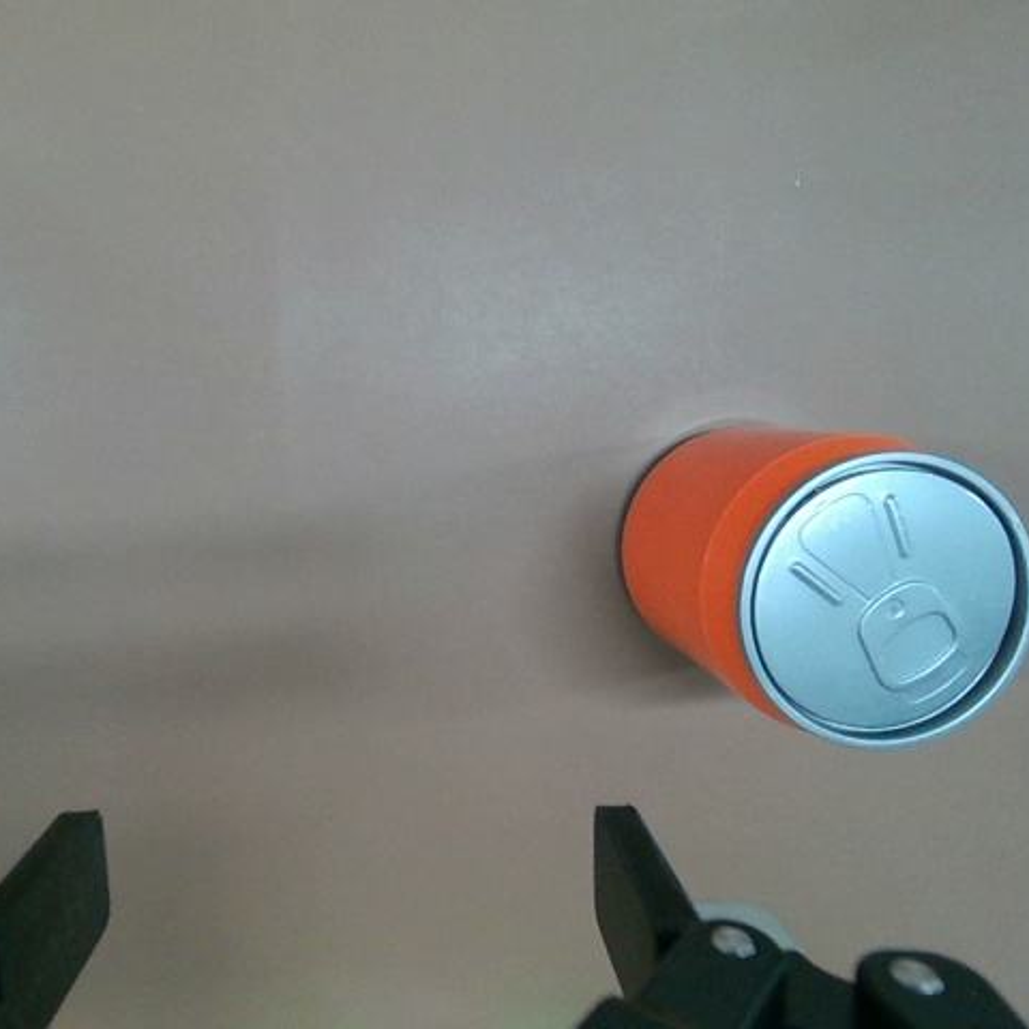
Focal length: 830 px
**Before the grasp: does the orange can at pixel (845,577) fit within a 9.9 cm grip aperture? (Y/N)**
N

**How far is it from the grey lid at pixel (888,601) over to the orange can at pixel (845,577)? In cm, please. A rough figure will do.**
About 3 cm

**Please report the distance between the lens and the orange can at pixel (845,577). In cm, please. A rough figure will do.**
About 45 cm

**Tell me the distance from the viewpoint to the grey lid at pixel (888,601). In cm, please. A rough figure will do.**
About 46 cm

